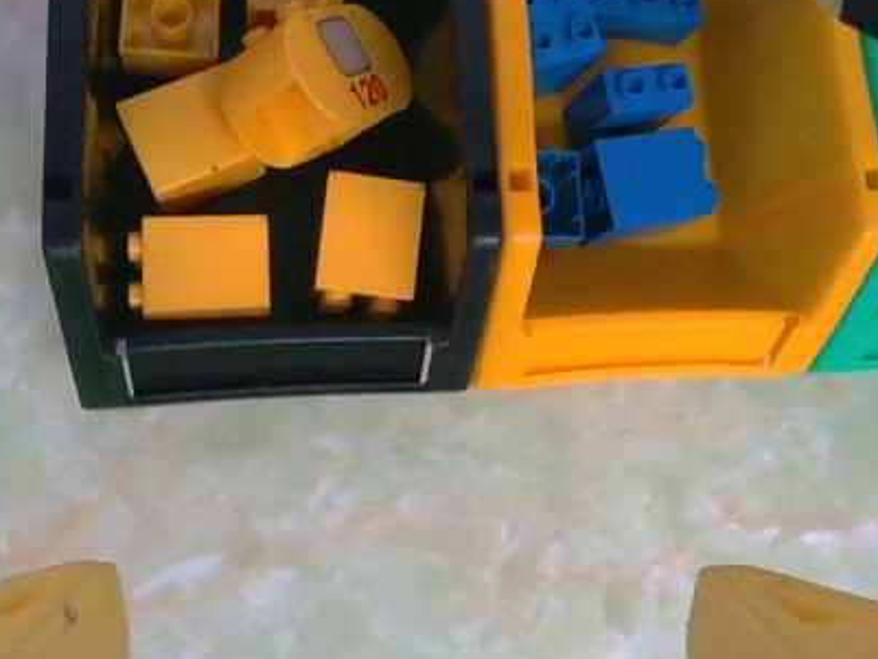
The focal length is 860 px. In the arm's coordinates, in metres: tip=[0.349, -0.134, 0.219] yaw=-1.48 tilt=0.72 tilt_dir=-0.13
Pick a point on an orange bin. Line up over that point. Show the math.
Orange bin: pixel (657, 347)
Spot straight below the gripper: (295, 481)
Error right in the image ≈ 0.114 m
Error up in the image ≈ 0.046 m
Image right, in the arm's axes = (cos(yaw), sin(yaw)) = (cos(-1.48), sin(-1.48)) = (0.091, -0.996)
Image up, in the arm's axes = (-sin(yaw), cos(yaw)) = (0.996, 0.091)
Move = error right * image right + error up * image up = 0.114 * (0.091, -0.996) + 0.046 * (0.996, 0.091) = (0.056, -0.109) m
Target = tip + move = (0.349, -0.134) + (0.056, -0.109) = (0.405, -0.243) m
Length of the move = sqrt(0.056^2 + (-0.109)^2) = 0.123 m
Lined up before the move (within 0.02 m)? 0.123 >= 0.02, so no
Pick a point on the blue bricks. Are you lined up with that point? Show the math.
Blue bricks: pixel (649, 178)
Spot straight below the gripper: (295, 481)
Error right in the image ≈ 0.114 m
Error up in the image ≈ 0.104 m
Image right, in the arm's axes = (cos(yaw), sin(yaw)) = (cos(-1.48), sin(-1.48)) = (0.091, -0.996)
Image up, in the arm's axes = (-sin(yaw), cos(yaw)) = (0.996, 0.091)
Move = error right * image right + error up * image up = 0.114 * (0.091, -0.996) + 0.104 * (0.996, 0.091) = (0.114, -0.104) m
Target = tip + move = (0.349, -0.134) + (0.114, -0.104) = (0.463, -0.238) m
Length of the move = sqrt(0.114^2 + (-0.104)^2) = 0.154 m
Lined up (within 0.02 m)? 0.154 >= 0.02, so no
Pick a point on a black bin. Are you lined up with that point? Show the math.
Black bin: pixel (270, 366)
Spot straight below the gripper: (295, 481)
Error right in the image ≈ -0.012 m
Error up in the image ≈ 0.035 m
Image right, in the arm's axes = (cos(yaw), sin(yaw)) = (cos(-1.48), sin(-1.48)) = (0.091, -0.996)
Image up, in the arm's axes = (-sin(yaw), cos(yaw)) = (0.996, 0.091)
Move = error right * image right + error up * image up = -0.012 * (0.091, -0.996) + 0.035 * (0.996, 0.091) = (0.034, 0.015) m
Target = tip + move = (0.349, -0.134) + (0.034, 0.015) = (0.383, -0.119) m
Length of the move = sqrt(0.034^2 + 0.015^2) = 0.037 m
Lined up (within 0.02 m)? 0.037 >= 0.02, so no
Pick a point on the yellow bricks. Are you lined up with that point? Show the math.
Yellow bricks: pixel (204, 263)
Spot straight below the gripper: (295, 481)
Error right in the image ≈ -0.033 m
Error up in the image ≈ 0.066 m
Image right, in the arm's axes = (cos(yaw), sin(yaw)) = (cos(-1.48), sin(-1.48)) = (0.091, -0.996)
Image up, in the arm's axes = (-sin(yaw), cos(yaw)) = (0.996, 0.091)
Move = error right * image right + error up * image up = -0.033 * (0.091, -0.996) + 0.066 * (0.996, 0.091) = (0.063, 0.039) m
Target = tip + move = (0.349, -0.134) + (0.063, 0.039) = (0.412, -0.095) m
Length of the move = sqrt(0.063^2 + 0.039^2) = 0.074 m
Lined up (within 0.02 m)? 0.074 >= 0.02, so no
